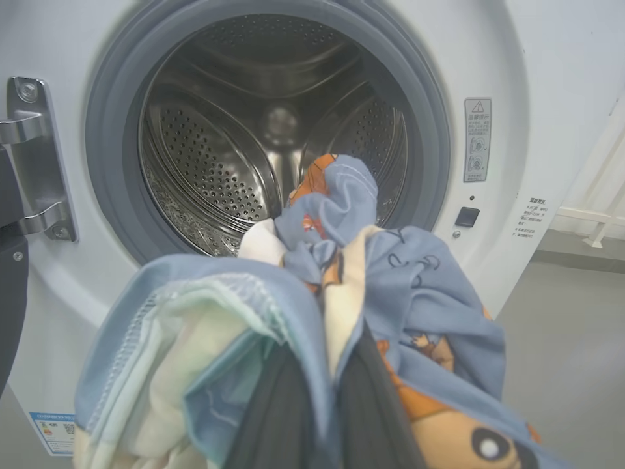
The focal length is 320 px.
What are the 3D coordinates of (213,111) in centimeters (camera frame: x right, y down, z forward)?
(-18.2, -22.7, 61.4)

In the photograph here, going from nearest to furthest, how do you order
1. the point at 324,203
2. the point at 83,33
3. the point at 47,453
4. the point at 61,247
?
1. the point at 324,203
2. the point at 83,33
3. the point at 61,247
4. the point at 47,453

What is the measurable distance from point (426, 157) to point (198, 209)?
0.484m

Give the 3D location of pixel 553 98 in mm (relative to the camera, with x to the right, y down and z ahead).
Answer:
(220, -125, 279)

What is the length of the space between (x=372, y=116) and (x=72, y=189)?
0.517 m

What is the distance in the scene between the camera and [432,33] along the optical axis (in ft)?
0.870

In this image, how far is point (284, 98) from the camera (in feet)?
2.012

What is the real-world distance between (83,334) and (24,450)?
32.8 cm

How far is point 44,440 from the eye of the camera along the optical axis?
1.446 ft

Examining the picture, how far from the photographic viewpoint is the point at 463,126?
0.304 meters

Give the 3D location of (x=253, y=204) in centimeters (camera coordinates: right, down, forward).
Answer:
(-12.5, -6.1, 70.4)

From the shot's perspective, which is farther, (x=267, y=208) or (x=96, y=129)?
(x=267, y=208)

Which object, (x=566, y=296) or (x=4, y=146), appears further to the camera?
(x=566, y=296)

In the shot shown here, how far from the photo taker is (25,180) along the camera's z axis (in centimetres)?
27.8

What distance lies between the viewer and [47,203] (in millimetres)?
295

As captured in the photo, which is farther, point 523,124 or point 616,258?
point 616,258

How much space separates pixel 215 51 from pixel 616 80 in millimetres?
558

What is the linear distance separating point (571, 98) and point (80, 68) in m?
0.420

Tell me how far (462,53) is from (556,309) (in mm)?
1169

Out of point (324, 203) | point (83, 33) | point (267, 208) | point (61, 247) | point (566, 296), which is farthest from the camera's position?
point (566, 296)

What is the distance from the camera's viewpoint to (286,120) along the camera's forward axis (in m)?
0.632

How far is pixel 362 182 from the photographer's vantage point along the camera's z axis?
140mm

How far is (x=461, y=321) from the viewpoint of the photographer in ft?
0.351
